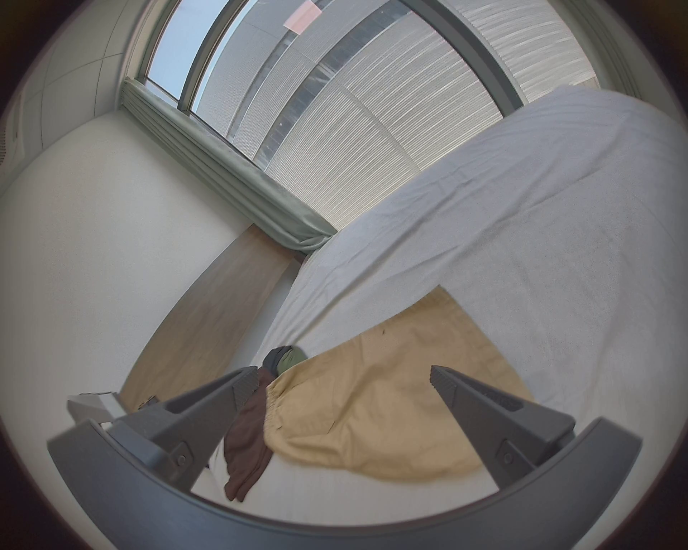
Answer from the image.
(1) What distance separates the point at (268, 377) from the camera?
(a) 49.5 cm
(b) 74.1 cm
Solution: a
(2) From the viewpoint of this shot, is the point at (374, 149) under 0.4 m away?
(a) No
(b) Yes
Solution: a
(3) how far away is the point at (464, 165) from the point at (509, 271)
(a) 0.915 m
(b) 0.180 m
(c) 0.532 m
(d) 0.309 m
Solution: c
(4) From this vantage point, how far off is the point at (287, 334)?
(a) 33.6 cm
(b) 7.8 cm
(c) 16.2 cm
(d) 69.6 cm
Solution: d
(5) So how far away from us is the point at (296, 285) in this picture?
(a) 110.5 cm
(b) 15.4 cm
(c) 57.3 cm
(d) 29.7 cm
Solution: a
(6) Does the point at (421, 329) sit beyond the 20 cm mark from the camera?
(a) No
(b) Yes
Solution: b
